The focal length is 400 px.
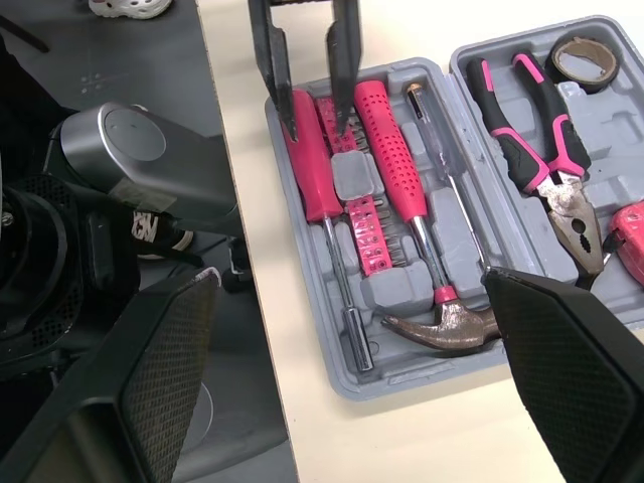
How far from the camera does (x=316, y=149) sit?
240 millimetres

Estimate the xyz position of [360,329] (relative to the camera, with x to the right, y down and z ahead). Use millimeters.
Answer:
(20, 46, 215)

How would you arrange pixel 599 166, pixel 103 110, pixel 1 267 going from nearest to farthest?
pixel 1 267 < pixel 599 166 < pixel 103 110

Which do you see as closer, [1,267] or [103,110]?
[1,267]

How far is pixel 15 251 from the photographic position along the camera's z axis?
218mm

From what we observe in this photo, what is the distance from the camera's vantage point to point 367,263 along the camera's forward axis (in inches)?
8.70

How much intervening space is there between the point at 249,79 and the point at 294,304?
0.559 feet

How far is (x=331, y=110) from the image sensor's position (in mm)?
256

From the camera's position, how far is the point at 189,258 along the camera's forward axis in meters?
0.945

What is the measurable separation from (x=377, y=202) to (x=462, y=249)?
55 millimetres

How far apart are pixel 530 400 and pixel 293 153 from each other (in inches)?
7.66

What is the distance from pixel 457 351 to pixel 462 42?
8.85 inches

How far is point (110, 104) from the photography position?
1.099 ft

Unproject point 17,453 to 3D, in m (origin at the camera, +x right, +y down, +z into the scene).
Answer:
(-0.040, 0.027, 0.051)

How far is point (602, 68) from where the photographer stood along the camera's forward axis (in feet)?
0.859

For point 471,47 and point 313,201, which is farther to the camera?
point 471,47

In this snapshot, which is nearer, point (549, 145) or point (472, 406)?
point (472, 406)

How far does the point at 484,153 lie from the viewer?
236 millimetres

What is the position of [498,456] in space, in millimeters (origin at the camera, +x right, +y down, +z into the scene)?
(91, 110, 203)

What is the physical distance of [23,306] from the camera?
230 millimetres

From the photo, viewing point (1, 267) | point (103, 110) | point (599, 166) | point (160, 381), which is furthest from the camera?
point (103, 110)

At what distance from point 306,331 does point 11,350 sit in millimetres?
185

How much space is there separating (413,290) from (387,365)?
43mm
